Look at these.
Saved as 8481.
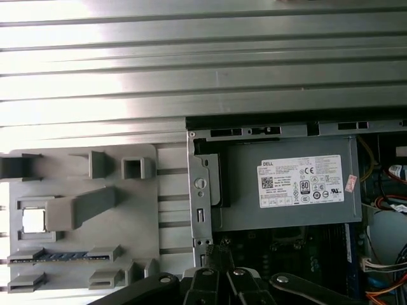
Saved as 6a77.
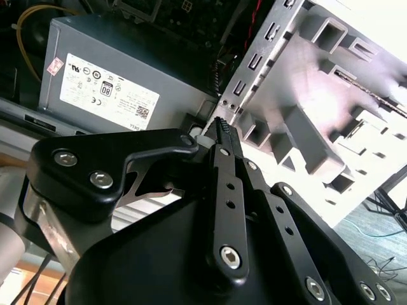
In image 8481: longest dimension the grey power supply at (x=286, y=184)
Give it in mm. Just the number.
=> 117
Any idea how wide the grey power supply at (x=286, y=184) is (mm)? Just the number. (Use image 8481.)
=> 79
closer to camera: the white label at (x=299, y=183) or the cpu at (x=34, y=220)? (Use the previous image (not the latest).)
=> white label
